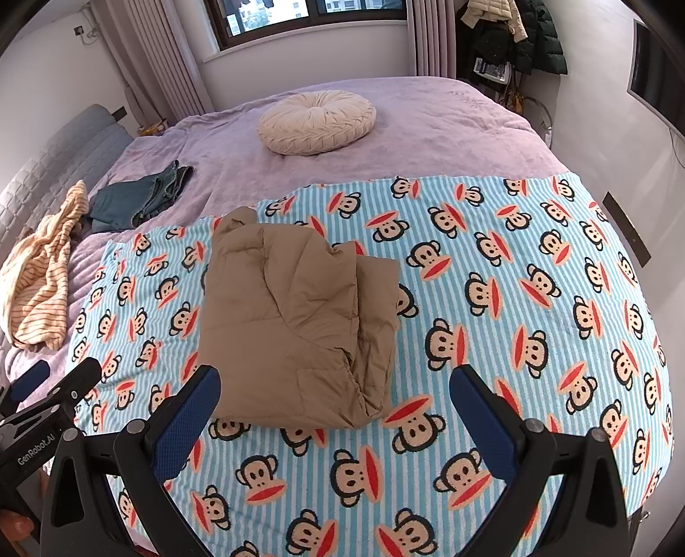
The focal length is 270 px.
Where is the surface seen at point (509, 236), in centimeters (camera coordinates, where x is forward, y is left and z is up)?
(47.1, -33.7, 8.7)

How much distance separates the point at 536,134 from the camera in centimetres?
68.6

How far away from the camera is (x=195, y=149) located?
0.974 meters

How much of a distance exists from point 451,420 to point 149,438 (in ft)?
1.195

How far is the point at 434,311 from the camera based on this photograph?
1.370 ft

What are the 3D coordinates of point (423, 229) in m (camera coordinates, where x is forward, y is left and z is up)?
(0.514, -0.158, 0.097)

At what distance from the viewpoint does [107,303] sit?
1.682 feet

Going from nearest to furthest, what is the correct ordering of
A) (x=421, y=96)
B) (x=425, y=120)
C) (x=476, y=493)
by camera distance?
(x=476, y=493) < (x=425, y=120) < (x=421, y=96)

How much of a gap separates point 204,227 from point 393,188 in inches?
18.24

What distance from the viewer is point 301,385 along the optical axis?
0.299 meters

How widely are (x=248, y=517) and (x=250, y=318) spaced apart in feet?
0.984

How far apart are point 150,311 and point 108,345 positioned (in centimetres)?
16.0

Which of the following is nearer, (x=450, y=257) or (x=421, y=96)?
(x=450, y=257)

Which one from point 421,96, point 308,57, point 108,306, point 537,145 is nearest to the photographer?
point 108,306

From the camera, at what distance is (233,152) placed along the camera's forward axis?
0.850 metres

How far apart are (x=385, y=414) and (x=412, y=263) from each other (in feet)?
0.852

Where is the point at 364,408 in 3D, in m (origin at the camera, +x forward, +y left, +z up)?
(0.286, -0.026, -0.149)

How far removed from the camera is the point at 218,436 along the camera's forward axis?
34.0 cm

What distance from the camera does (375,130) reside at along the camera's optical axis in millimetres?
752

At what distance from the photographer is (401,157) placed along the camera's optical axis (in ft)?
2.160

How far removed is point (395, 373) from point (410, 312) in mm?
103

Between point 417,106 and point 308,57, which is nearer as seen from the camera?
point 417,106
